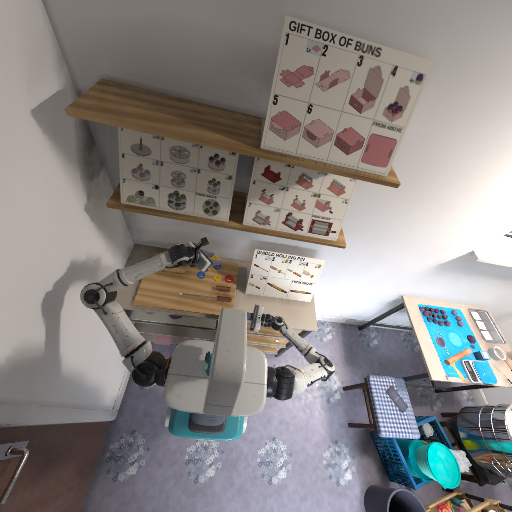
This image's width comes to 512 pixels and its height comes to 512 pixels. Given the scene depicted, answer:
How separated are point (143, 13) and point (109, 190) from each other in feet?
2.275

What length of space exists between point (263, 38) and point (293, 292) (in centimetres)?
115.9

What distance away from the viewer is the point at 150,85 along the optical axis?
0.747m

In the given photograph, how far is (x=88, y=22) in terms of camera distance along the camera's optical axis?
633mm

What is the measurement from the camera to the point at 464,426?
1.632 m

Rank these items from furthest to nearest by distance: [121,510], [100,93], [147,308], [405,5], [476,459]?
[476,459]
[121,510]
[147,308]
[100,93]
[405,5]

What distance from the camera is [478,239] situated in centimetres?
126.7

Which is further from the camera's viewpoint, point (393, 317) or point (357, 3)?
point (393, 317)

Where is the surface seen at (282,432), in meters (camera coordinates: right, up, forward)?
(0.201, -1.342, 1.741)

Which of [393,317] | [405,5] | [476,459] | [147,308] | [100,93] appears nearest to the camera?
[405,5]

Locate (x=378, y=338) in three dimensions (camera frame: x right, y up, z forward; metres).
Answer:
(1.259, -0.848, 2.353)

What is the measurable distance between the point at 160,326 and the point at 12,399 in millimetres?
976

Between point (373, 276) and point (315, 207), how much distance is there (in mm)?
971

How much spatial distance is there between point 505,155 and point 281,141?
2.968ft

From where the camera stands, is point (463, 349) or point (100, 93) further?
point (463, 349)

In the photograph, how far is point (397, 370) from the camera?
2.201 meters

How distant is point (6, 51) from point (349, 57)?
0.836 m

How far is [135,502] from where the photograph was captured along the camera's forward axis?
1.394m

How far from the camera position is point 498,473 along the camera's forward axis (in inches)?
58.70

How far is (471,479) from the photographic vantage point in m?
1.643

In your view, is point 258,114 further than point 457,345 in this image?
No

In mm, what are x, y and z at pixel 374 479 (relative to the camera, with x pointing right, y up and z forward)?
(876, -1652, 1693)

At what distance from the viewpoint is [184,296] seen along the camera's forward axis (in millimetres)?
1301
